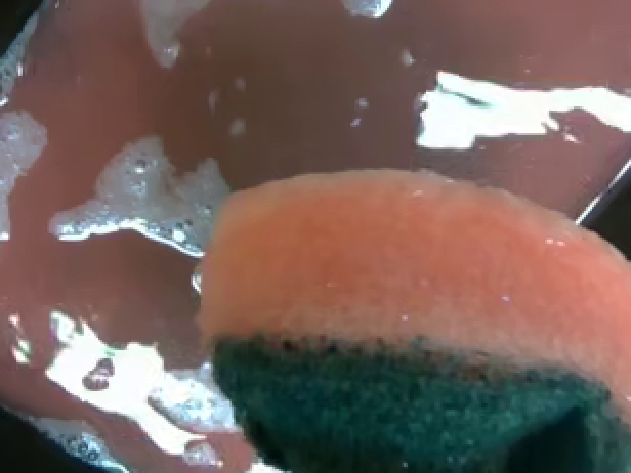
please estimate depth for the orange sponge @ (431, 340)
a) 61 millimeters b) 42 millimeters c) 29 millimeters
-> a
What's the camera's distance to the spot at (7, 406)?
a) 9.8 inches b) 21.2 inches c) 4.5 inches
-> a
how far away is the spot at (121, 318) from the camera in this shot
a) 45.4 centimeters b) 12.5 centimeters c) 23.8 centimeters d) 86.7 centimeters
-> c
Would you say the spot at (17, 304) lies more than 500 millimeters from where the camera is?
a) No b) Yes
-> a
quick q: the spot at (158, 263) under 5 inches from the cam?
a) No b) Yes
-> a
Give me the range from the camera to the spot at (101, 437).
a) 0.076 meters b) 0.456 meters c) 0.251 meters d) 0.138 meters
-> c
